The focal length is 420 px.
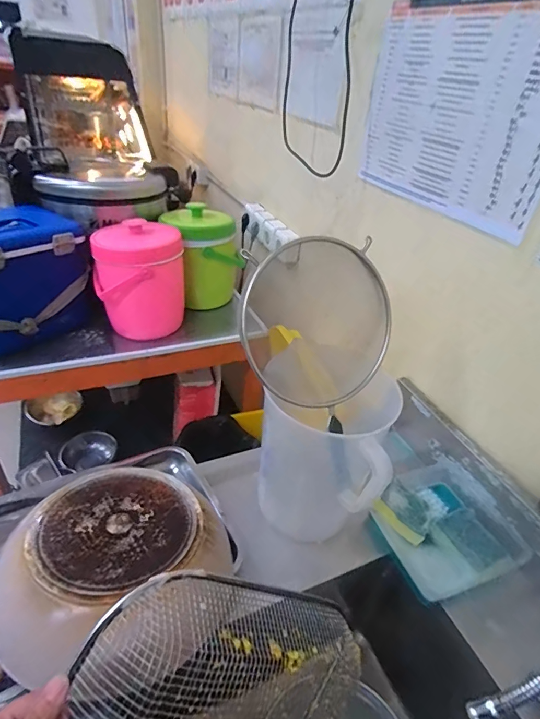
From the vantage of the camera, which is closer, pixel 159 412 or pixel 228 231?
pixel 228 231

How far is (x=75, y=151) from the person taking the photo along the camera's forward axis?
1589 millimetres

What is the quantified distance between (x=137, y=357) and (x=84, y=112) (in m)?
1.19

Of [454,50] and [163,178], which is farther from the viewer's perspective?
[163,178]

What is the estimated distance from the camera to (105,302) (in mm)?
1001

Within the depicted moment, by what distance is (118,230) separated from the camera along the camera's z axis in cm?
101.8

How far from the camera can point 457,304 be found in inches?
28.46

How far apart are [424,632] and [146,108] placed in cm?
233.1

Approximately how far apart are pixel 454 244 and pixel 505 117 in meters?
0.19

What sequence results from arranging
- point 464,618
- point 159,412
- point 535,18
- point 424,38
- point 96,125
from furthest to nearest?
point 159,412, point 96,125, point 424,38, point 464,618, point 535,18

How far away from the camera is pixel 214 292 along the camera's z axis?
48.61 inches

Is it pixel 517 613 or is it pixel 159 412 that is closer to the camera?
pixel 517 613

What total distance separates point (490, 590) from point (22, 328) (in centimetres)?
105.9

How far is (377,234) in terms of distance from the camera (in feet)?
2.76

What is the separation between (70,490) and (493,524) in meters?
0.66

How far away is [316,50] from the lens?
913 millimetres

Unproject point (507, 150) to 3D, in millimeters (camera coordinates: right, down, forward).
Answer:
(335, -295, 589)

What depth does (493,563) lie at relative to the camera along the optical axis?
63.9 cm

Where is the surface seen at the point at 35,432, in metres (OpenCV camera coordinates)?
(-0.926, 0.290, 1.656)

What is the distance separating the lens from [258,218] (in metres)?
1.28

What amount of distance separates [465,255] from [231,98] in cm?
108.0

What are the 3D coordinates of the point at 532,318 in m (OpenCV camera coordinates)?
(0.393, -0.062, 0.627)

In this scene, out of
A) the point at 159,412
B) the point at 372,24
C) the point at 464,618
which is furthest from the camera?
the point at 159,412
